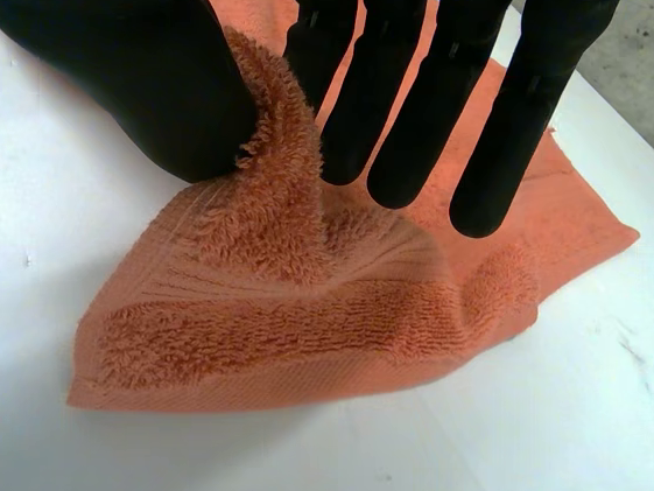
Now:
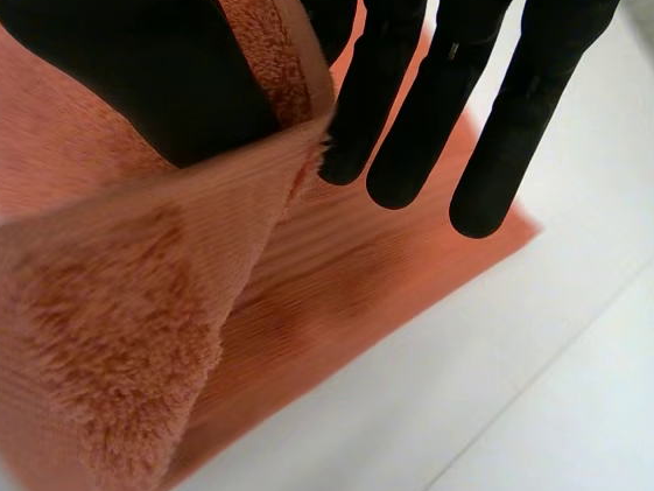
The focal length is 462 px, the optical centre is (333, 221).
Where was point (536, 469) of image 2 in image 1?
out of view
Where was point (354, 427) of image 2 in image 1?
out of view
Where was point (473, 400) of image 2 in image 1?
out of view
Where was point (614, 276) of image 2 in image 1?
out of view
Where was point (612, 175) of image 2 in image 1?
out of view
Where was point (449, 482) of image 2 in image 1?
out of view
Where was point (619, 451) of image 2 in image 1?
out of view
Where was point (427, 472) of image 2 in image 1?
out of view
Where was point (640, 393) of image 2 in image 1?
out of view
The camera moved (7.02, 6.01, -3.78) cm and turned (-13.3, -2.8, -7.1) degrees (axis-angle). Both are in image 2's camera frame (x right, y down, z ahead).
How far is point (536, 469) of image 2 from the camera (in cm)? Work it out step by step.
In image 1: out of view, so can't triangulate
Depth ≈ 25.2 cm
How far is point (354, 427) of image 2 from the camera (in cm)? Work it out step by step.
In image 1: out of view, so can't triangulate
Depth ≈ 21.1 cm
